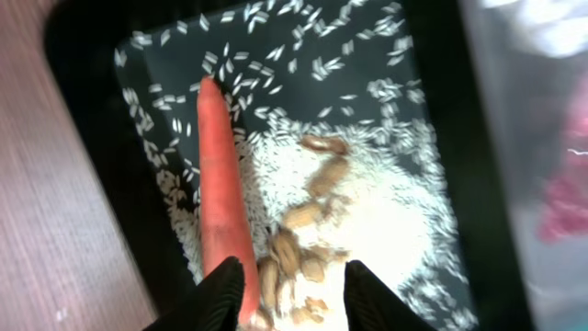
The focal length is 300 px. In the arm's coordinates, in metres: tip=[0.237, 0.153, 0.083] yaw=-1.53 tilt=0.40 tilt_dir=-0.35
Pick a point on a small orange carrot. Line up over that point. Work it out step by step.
Small orange carrot: pixel (221, 184)
Going straight down, the gripper lands at: (271, 211)
Offset right in the picture ~ -0.027 m
Offset up in the picture ~ 0.019 m
Picture right, in the arm's axes = (cos(yaw), sin(yaw)) = (cos(-1.53), sin(-1.53)) = (0.041, -0.999)
Picture up, in the arm's axes = (-sin(yaw), cos(yaw)) = (0.999, 0.041)
Move = offset right * picture right + offset up * picture up = -0.027 * (0.041, -0.999) + 0.019 * (0.999, 0.041) = (0.018, 0.028) m
New position = tip + move = (0.237, 0.153) + (0.018, 0.028) = (0.255, 0.181) m
Length of the move = sqrt(0.018**2 + 0.028**2) = 0.033 m
Already lined up (within 0.02 m)? 0.033 >= 0.02, so no
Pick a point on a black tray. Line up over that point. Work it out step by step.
Black tray: pixel (82, 101)
Going straight down, the gripper lands at: (271, 211)
Offset right in the picture ~ -0.099 m
Offset up in the picture ~ 0.061 m
Picture right, in the arm's axes = (cos(yaw), sin(yaw)) = (cos(-1.53), sin(-1.53)) = (0.041, -0.999)
Picture up, in the arm's axes = (-sin(yaw), cos(yaw)) = (0.999, 0.041)
Move = offset right * picture right + offset up * picture up = -0.099 * (0.041, -0.999) + 0.061 * (0.999, 0.041) = (0.057, 0.101) m
New position = tip + move = (0.237, 0.153) + (0.057, 0.101) = (0.294, 0.254) m
Length of the move = sqrt(0.057**2 + 0.101**2) = 0.116 m
Already lined up (within 0.02 m)? 0.116 >= 0.02, so no
